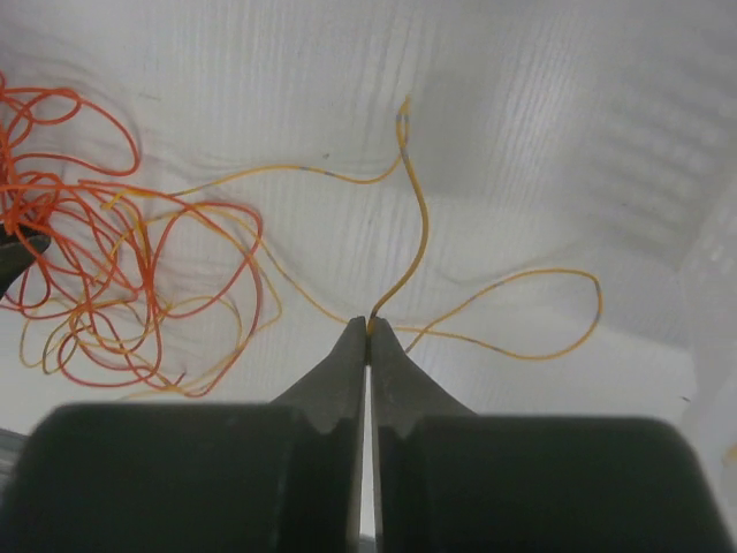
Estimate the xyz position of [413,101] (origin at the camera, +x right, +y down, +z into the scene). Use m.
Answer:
(0.020, -0.079, 0.204)

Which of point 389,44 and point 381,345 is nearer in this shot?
point 381,345

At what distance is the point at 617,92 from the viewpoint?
0.191 m

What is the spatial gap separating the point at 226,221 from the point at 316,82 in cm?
8.7

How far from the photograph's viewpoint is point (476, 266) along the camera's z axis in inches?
9.15

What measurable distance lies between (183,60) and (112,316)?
0.533 feet

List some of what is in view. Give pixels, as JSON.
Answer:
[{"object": "thin yellow-orange cable", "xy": [424, 221]}]

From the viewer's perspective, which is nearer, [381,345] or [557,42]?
[381,345]

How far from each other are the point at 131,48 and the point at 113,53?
10mm

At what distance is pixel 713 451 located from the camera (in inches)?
10.32

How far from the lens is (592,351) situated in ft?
0.801

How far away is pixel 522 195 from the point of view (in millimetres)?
214

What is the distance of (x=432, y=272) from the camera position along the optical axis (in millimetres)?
237

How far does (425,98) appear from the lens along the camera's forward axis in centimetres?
20.2

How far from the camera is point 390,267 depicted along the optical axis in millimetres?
240

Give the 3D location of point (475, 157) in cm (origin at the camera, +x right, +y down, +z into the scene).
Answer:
(5.0, -5.5, 21.0)

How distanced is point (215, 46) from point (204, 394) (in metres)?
0.210

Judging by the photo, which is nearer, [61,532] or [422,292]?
[61,532]
